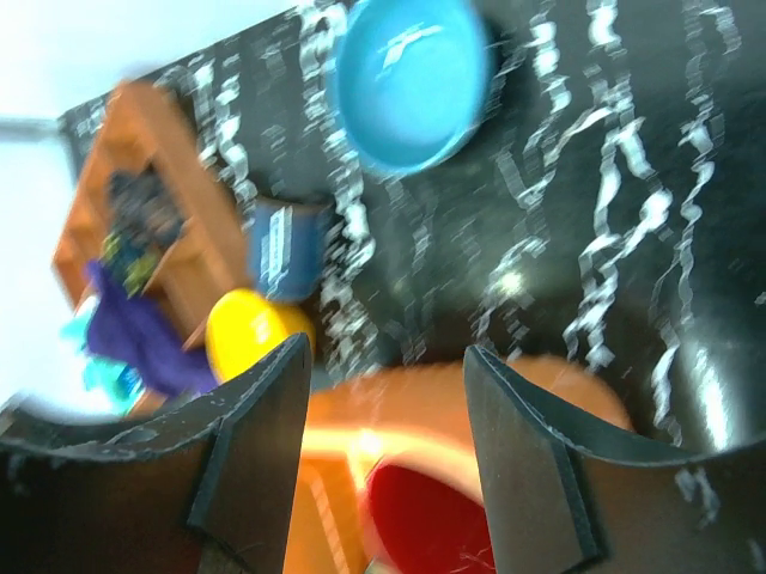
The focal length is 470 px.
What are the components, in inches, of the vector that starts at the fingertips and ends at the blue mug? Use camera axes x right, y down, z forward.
(-2.9, -2.7, 8.4)

